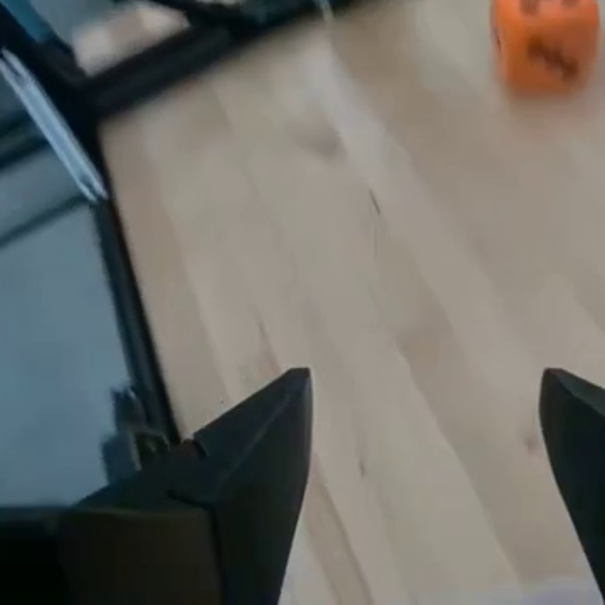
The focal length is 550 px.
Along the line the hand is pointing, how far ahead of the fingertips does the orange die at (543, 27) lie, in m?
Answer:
~0.409 m
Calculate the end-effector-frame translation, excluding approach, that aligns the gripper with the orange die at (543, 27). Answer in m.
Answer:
Right 0.122 m, up 0.109 m
